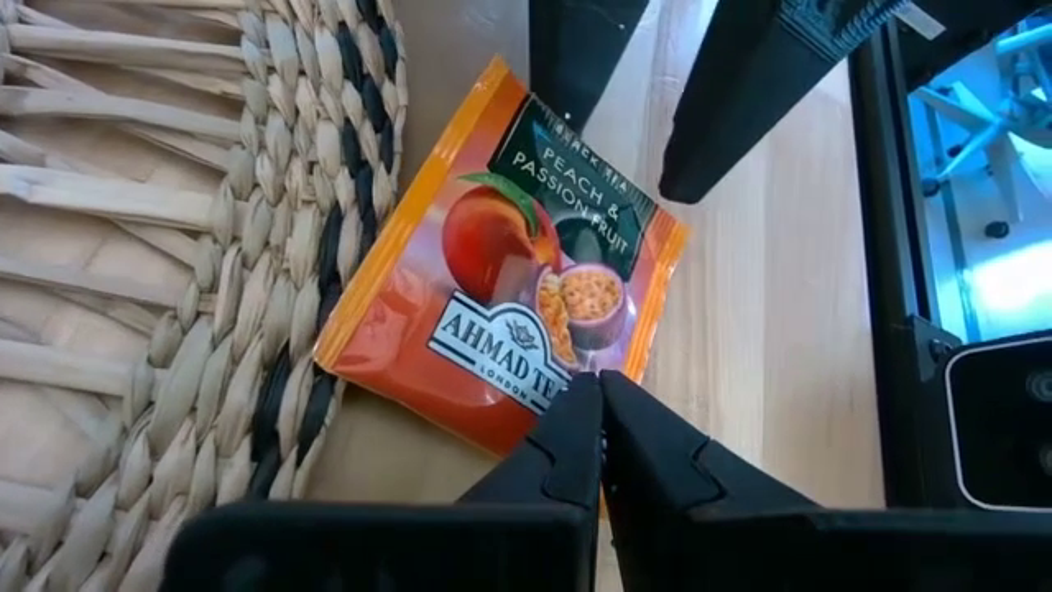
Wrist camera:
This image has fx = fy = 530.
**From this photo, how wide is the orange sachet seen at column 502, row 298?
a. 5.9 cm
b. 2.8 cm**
a

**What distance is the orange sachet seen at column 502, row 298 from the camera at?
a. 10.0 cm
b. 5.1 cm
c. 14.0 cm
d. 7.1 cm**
a

